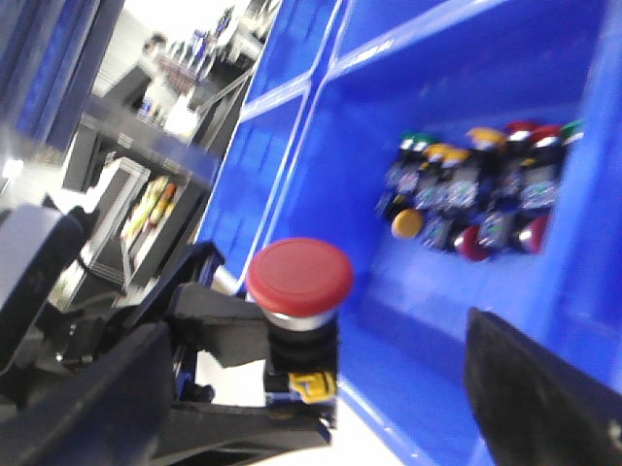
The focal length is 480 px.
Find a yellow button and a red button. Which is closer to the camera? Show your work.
Yellow button: at (406, 225), depth ≈ 60.0 cm
Red button: at (298, 277), depth ≈ 16.4 cm
Depths: 16.4 < 60.0
Closer to the camera: red button
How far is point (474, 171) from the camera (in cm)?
48.1
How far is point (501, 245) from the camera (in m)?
0.449
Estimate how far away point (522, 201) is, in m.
0.443
